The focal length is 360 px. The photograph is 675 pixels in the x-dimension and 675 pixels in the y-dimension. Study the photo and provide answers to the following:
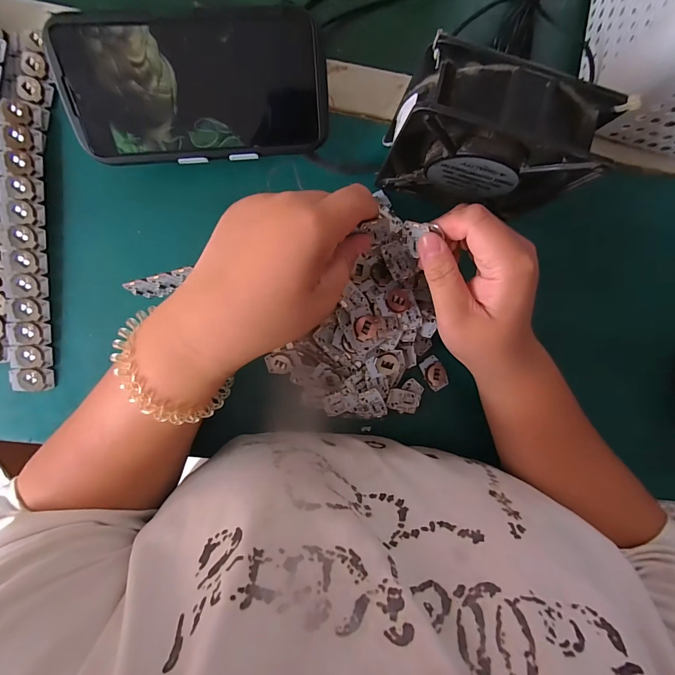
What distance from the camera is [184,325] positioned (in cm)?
18.1

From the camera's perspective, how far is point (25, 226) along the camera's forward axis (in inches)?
10.71

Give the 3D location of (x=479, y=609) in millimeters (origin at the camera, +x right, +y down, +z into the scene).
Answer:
(69, 132, 174)

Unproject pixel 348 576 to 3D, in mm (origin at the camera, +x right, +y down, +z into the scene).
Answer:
(6, 118, 176)

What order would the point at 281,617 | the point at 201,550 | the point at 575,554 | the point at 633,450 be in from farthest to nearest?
the point at 633,450 > the point at 575,554 > the point at 201,550 > the point at 281,617

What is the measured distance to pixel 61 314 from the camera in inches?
11.24

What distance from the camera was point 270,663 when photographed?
5.60 inches

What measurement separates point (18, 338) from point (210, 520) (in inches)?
8.73

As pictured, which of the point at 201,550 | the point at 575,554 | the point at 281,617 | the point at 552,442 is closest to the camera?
the point at 281,617

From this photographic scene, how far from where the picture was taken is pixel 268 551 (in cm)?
17.5

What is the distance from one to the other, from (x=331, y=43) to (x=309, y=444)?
330 mm

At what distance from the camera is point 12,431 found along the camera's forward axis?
285 millimetres

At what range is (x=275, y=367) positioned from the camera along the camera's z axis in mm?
298

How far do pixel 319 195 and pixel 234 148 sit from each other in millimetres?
123

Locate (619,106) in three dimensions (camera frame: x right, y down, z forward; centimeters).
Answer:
(15.7, -12.9, 20.0)

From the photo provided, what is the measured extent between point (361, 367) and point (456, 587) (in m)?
0.16

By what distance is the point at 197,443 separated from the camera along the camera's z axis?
370 mm

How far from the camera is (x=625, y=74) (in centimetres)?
26.8

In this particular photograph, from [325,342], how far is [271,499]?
127 millimetres

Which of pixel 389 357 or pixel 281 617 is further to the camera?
pixel 389 357

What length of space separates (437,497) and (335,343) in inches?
5.09

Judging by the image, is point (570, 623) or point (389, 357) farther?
point (389, 357)

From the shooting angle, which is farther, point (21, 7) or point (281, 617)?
point (21, 7)
